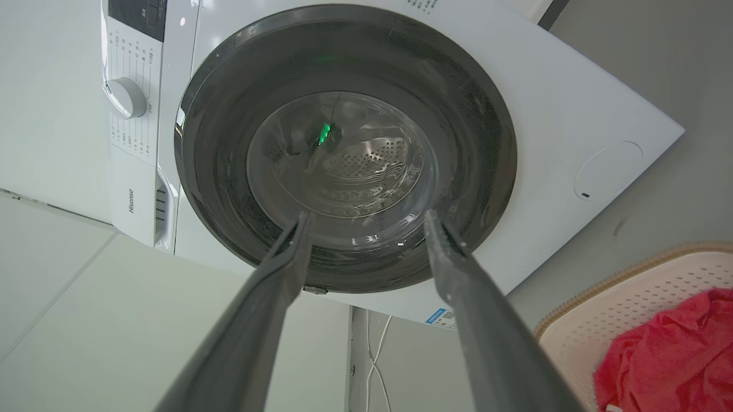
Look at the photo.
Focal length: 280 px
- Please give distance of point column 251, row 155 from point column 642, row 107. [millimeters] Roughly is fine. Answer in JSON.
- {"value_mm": 585}
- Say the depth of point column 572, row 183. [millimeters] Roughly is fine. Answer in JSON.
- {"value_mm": 474}
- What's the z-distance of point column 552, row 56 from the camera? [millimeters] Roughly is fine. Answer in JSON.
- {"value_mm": 355}
